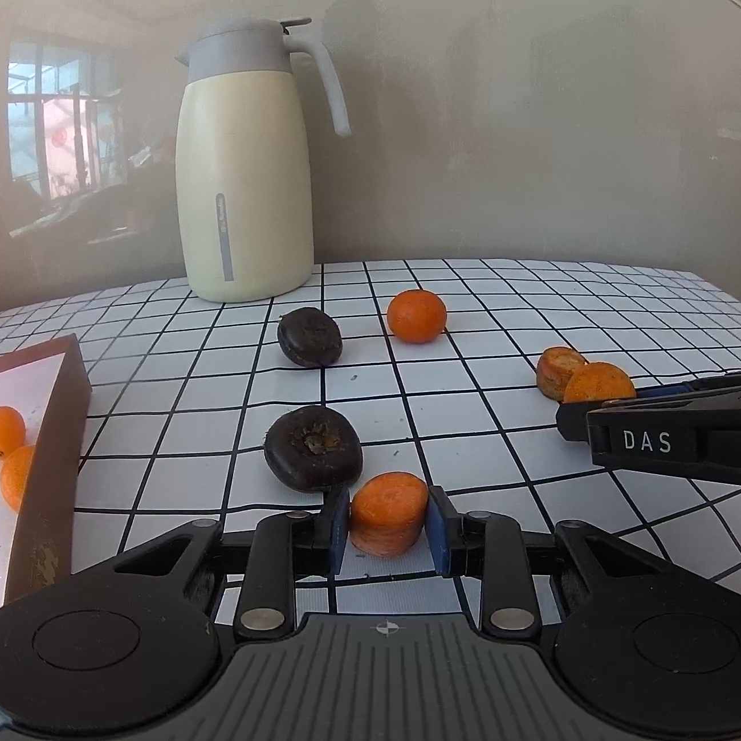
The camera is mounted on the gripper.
Pulling a string tight with the cream thermos jug @ [244, 191] as the anchor and the tangerine @ [418, 314] as the far end, which way does it stretch in the image, left or right?
right
Suppose the cream thermos jug @ [244, 191] is moved to where the tangerine @ [418, 314] now sits. Which way does it go in the image, left or right?
right
When handing tools across in bottom-to-top image order, which of the tangerine @ [418, 314] or the cream thermos jug @ [244, 191] passes over first?
the tangerine
Which has less clearance from the photo's top edge, the cream thermos jug @ [244, 191] or the tangerine @ [418, 314]?
the cream thermos jug
